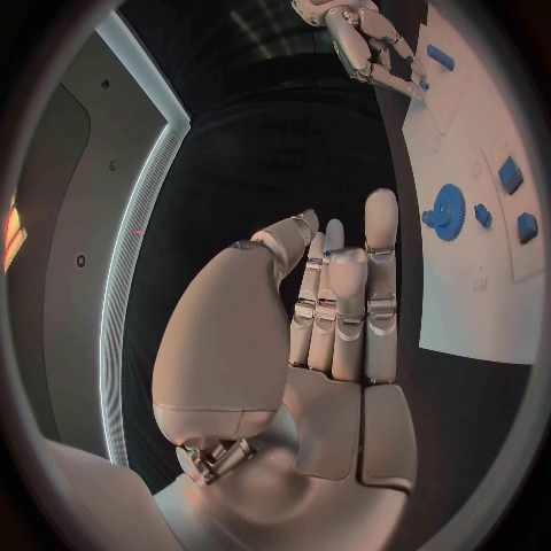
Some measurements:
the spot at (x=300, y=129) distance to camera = 34 inches
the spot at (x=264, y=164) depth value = 35 inches
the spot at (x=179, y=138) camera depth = 47 inches
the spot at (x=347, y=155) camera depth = 30 inches
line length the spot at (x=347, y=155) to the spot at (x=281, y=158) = 15 inches
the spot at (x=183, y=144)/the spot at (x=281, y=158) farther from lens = the spot at (x=183, y=144)
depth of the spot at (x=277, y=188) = 33 inches
